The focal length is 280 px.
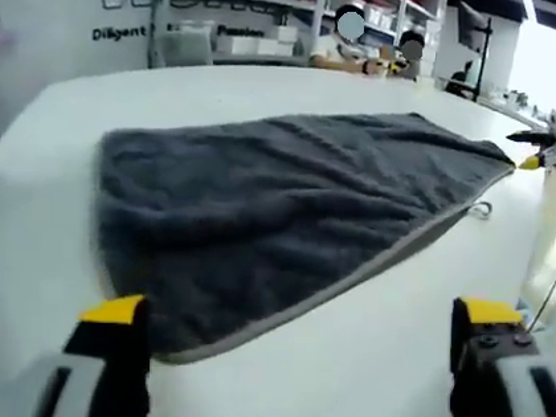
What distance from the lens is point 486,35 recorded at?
1395mm

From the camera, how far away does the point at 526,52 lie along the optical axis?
3.043m

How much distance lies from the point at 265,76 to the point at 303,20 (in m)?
2.560

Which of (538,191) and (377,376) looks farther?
(538,191)

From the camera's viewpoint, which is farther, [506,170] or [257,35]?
[257,35]

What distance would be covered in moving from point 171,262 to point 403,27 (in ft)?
13.983

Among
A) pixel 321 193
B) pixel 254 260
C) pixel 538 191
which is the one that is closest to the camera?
pixel 254 260

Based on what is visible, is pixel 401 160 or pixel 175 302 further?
pixel 401 160

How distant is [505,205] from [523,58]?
586.8 centimetres

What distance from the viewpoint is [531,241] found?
0.231 meters

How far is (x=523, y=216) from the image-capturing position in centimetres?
27.8

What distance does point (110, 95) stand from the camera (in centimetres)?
54.9

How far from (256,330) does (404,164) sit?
310 mm

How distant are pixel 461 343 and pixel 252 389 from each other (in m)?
0.102

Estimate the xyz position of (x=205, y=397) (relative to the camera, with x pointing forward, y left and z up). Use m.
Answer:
(0.116, 0.040, -0.098)

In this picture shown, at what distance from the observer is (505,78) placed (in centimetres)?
361.2

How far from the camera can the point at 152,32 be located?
2005 mm

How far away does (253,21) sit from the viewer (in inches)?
99.15

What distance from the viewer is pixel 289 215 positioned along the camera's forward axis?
8.91 inches

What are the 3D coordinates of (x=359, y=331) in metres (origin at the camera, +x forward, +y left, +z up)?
(0.156, -0.048, -0.078)

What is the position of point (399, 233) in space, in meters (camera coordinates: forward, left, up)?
(0.233, -0.108, -0.025)

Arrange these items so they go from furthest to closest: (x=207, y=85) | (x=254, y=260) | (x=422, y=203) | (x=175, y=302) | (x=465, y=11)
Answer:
(x=465, y=11)
(x=207, y=85)
(x=422, y=203)
(x=254, y=260)
(x=175, y=302)

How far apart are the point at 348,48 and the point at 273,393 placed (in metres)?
1.924
